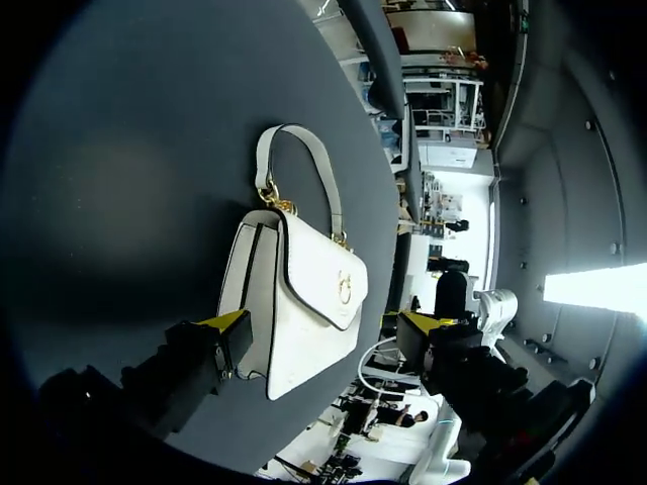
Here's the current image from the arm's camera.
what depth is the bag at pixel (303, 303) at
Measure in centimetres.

14.8

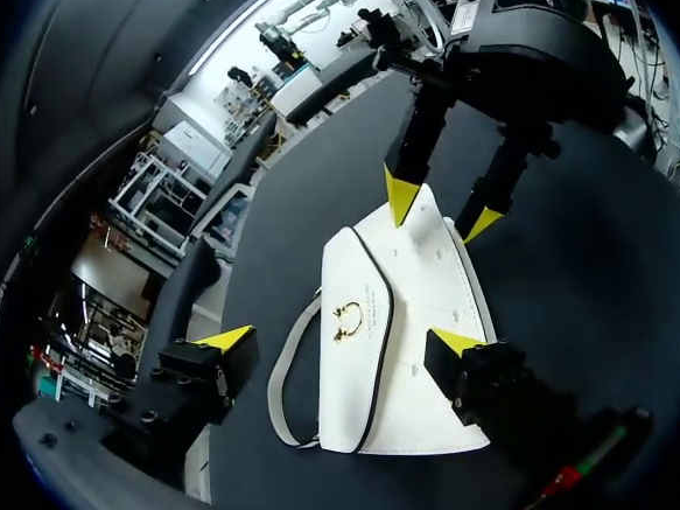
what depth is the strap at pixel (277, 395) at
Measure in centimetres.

25.6

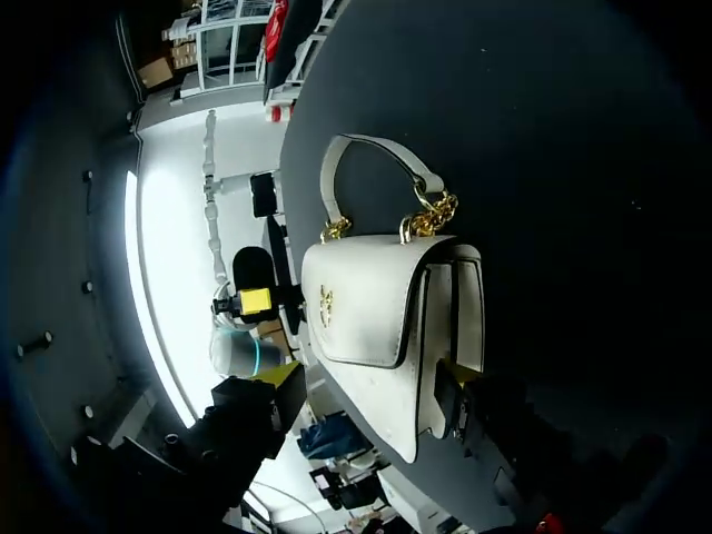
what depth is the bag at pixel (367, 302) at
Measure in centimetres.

12.1

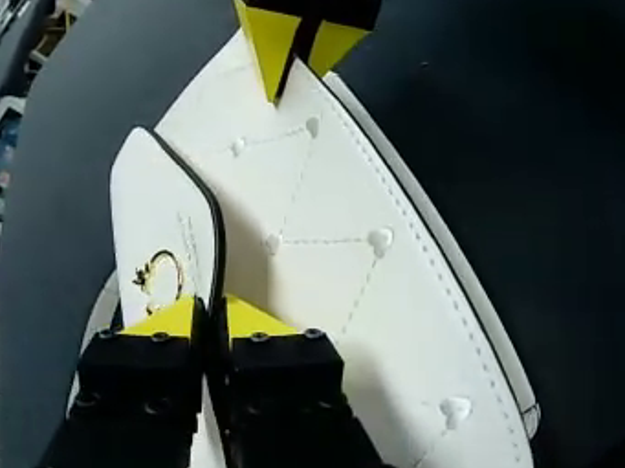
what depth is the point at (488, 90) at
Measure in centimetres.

15.5

